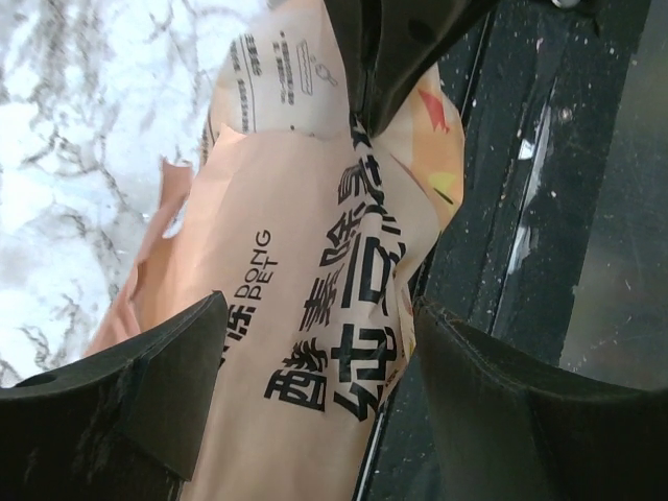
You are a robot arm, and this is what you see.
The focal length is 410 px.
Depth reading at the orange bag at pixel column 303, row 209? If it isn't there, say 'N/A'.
around 0.171 meters
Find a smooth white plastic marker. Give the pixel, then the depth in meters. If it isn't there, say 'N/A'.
N/A
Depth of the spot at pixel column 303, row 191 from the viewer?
around 0.175 meters
